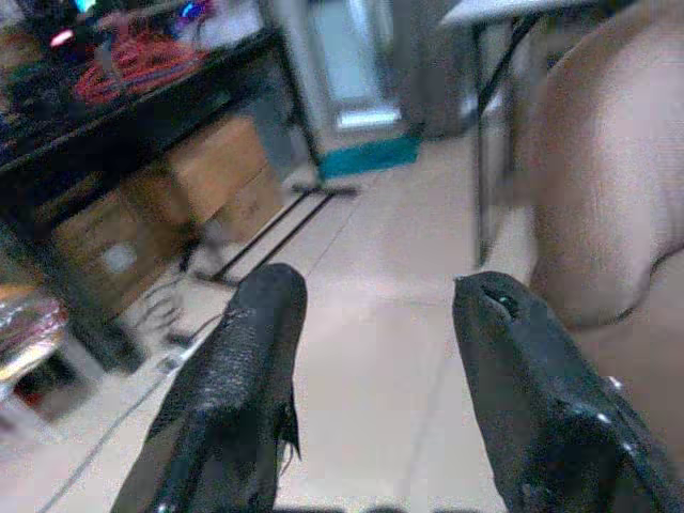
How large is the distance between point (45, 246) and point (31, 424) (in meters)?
0.468

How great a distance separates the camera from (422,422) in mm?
968

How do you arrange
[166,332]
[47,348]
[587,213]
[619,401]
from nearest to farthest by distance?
[619,401]
[587,213]
[47,348]
[166,332]

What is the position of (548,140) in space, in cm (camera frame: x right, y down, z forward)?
(27.3, -15.8, 59.3)

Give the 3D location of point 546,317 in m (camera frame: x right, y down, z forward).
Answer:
(0.033, 0.010, 0.072)

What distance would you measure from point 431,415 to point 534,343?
38.77 inches

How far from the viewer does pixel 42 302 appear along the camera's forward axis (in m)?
1.129

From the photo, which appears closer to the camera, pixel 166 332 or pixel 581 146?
pixel 581 146

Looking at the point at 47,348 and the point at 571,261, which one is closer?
the point at 571,261

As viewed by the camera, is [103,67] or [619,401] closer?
[619,401]

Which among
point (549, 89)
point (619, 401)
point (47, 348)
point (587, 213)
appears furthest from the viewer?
point (47, 348)

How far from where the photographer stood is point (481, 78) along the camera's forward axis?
100.3 centimetres

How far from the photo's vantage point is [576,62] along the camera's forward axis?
0.655 m

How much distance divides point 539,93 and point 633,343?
389 millimetres

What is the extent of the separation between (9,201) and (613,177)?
3.996 ft

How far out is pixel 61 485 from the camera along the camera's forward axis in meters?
1.062

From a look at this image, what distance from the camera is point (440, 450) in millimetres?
914

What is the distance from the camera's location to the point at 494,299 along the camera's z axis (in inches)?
3.20

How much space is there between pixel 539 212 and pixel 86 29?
3.897ft

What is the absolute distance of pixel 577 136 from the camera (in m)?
0.576

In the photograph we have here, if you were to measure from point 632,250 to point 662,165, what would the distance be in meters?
0.150

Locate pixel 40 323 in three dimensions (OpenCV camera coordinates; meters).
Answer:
(-0.800, 0.174, 1.112)

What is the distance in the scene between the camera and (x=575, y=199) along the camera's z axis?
55.5 cm
